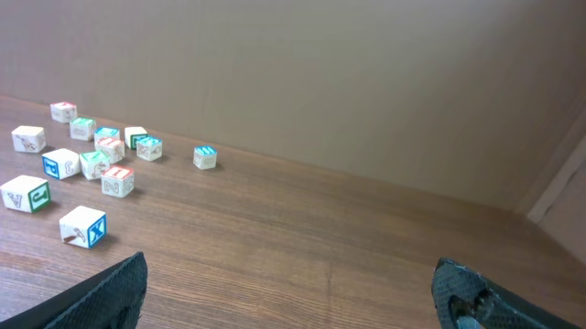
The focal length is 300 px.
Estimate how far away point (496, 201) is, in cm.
66.6
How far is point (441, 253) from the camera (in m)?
0.46
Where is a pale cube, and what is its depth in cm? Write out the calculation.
Position in the image: (82, 224)
Edge pixels: (78, 246), (87, 208)
Size in the image = √((87 - 78)² + (246 - 208)²) = 39 px
Actual size ≈ 4.0 cm
Depth = focal length · actual size / size in the image = 300 · 4.0 / 39 = 30.8 cm
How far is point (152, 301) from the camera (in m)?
0.28
